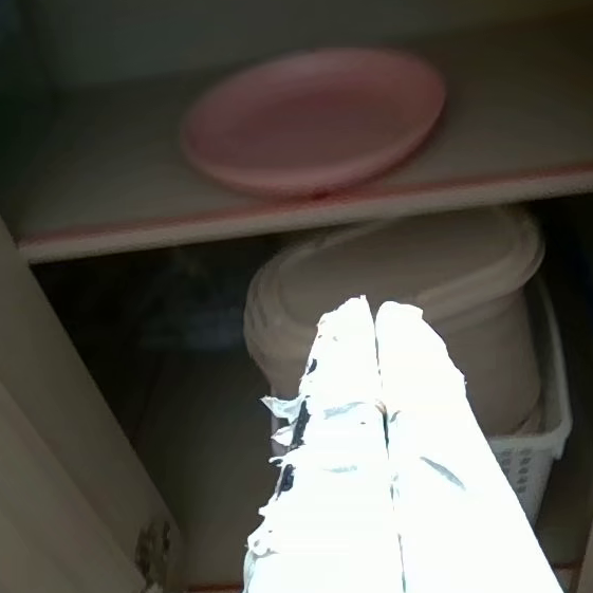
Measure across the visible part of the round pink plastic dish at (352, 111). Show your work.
Real size ≈ 19.3 cm
Edge pixels: (187, 157), (444, 87)
Apparent size = √((444 − 187)² + (157 − 87)²) = 266 px
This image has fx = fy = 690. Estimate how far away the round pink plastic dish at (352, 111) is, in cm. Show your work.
Depth = focal length × real size / apparent size = 690 × 19.3 / 266 = 50.1 cm
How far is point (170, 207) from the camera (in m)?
0.485
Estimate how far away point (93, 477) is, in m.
0.564
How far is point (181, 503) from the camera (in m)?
0.835
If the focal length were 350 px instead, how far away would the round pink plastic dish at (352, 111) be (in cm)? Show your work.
Depth = focal length × real size / apparent size = 350 × 19.3 / 266 = 25.4 cm
